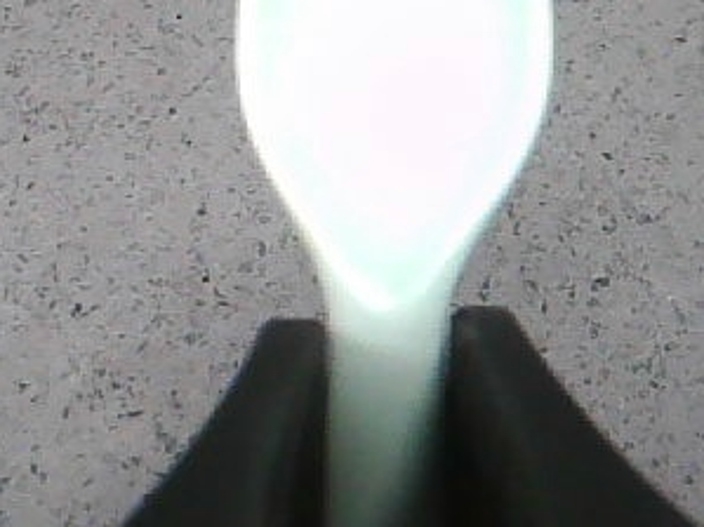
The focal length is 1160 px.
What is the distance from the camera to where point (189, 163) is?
32.4cm

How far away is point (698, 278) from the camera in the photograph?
0.311 metres

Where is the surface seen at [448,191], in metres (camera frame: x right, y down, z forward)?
(0.010, -0.007, 0.120)

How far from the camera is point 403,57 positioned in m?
0.123

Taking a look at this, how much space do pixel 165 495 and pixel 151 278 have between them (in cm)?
22.7

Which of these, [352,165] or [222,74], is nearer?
[352,165]

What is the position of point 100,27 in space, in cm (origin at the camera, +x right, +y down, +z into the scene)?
(-7.4, -7.0, 34.1)

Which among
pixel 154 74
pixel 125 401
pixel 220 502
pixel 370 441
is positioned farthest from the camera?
pixel 154 74

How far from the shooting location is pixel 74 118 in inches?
12.95

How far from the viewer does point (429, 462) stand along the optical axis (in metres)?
0.116

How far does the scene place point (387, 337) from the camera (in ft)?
0.364

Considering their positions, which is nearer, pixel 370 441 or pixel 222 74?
pixel 370 441

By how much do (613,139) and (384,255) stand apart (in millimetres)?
224

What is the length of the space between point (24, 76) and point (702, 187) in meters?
0.194

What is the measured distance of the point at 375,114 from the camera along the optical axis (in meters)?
0.124

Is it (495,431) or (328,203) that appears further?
(328,203)

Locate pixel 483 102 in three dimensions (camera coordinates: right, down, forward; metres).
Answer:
(0.014, -0.017, 0.121)

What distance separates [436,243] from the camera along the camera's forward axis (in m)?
0.116

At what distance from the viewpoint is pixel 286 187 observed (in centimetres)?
12.3

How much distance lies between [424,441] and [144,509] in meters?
0.036

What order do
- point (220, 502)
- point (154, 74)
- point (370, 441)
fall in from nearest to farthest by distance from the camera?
point (220, 502), point (370, 441), point (154, 74)
